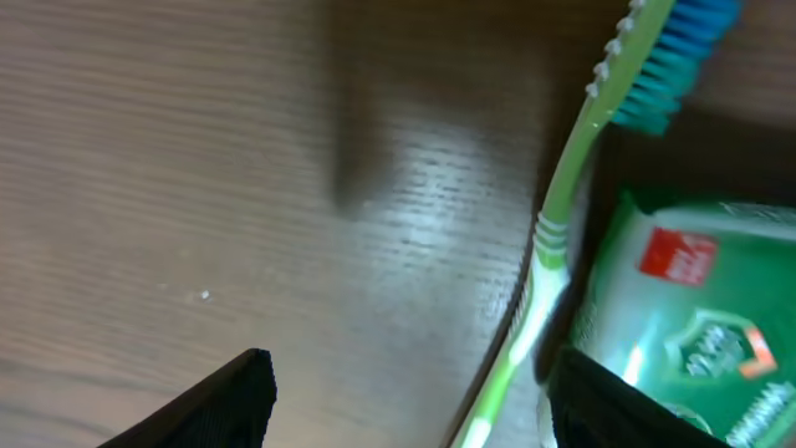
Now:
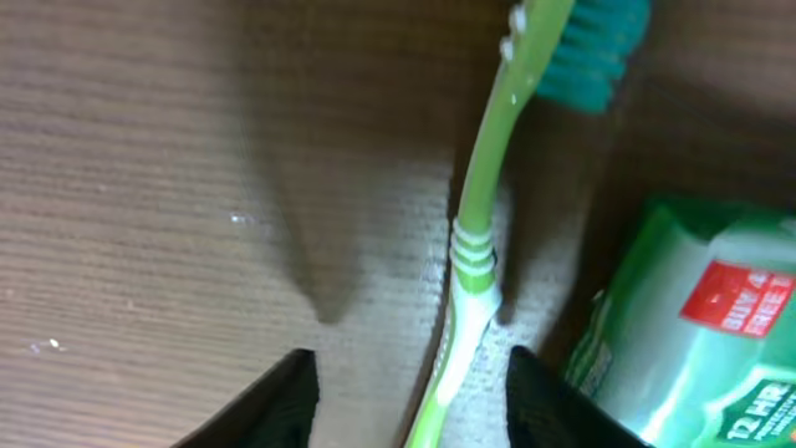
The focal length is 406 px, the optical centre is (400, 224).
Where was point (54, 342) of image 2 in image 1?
[206, 295]
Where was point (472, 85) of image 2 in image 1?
[560, 113]
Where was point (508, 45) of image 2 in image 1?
[593, 85]
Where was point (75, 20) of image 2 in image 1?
[284, 59]
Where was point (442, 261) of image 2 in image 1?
[523, 247]
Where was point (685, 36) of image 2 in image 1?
[727, 83]
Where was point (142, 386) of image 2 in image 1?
[264, 337]
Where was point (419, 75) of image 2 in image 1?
[522, 104]
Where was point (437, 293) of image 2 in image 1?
[515, 272]
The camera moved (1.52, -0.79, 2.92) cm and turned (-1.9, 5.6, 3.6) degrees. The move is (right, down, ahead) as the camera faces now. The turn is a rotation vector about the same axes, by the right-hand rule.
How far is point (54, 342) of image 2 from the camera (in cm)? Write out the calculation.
In image 1: (206, 295)
Lens distortion: small
Without the rotation = (206, 295) rotated by (1.9, -5.6, -3.6) degrees = (161, 298)
Shift in x = 161 - 54 = 107 px
Pixels from centre = 161 - 400 = -239 px
Depth = (focal length · move right - pixels from centre · move ahead) / shift = (406 · 1.52 - (-239) · 2.92) / 107 = (617.12 - (-697.88)) / 107 = 1315 / 107 = 12.3 cm
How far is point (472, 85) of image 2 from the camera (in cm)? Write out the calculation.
In image 1: (560, 113)
Lens distortion: small
Without the rotation = (560, 113) rotated by (1.9, -5.6, -3.6) degrees = (510, 94)
Shift in x = 510 - 472 = 38 px
Pixels from centre = 510 - 400 = 110 px
Depth = (focal length · move right - pixels from centre · move ahead) / shift = (406 · 1.52 - 110 · 2.92) / 38 = (617.12 - 321.2) / 38 = 295.92 / 38 = 7.8 cm
